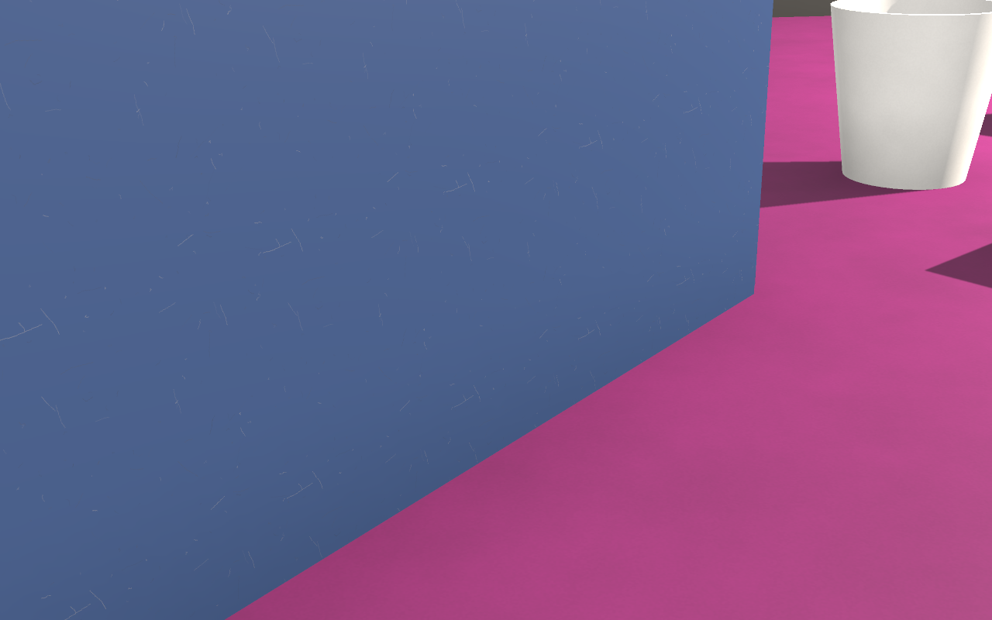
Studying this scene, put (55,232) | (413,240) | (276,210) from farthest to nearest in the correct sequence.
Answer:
(413,240) > (276,210) > (55,232)

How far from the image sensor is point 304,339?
0.23m

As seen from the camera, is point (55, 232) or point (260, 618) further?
point (260, 618)

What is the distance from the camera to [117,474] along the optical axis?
196 millimetres

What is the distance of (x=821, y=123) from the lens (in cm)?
63.9

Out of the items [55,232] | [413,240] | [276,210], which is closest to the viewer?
[55,232]

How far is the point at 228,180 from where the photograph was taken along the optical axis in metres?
0.20

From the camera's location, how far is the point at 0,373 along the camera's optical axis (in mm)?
175

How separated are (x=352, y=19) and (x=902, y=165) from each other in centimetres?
35.2

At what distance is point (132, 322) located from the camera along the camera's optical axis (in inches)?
7.57

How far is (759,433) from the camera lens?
0.959 ft

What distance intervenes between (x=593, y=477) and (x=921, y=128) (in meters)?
0.30

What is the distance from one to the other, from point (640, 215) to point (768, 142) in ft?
1.00

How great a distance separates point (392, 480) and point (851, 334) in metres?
0.17

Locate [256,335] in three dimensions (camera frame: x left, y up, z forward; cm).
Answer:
(4.5, -0.5, 21.5)

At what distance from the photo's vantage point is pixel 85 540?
0.19m

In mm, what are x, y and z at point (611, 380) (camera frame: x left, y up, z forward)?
(-33, -20, 324)

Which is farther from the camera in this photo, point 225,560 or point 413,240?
point 413,240

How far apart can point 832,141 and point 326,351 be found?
43.4 centimetres

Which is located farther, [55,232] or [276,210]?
[276,210]

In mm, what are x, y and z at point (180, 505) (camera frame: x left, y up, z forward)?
(57, -36, 209)

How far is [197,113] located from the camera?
0.635 ft

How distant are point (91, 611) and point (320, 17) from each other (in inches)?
4.45
